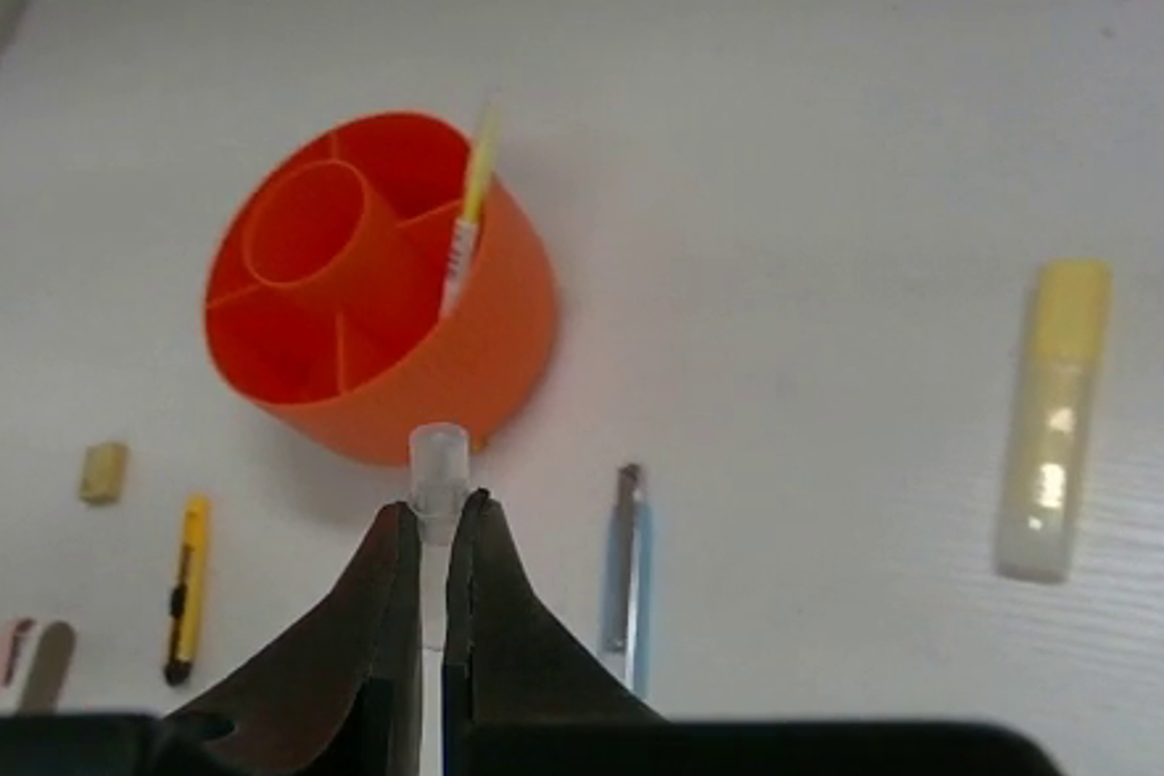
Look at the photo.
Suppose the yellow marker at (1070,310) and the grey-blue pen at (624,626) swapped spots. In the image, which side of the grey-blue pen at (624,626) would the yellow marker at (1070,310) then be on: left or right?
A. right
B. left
B

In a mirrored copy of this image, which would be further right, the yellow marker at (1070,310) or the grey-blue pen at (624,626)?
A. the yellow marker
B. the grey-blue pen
B

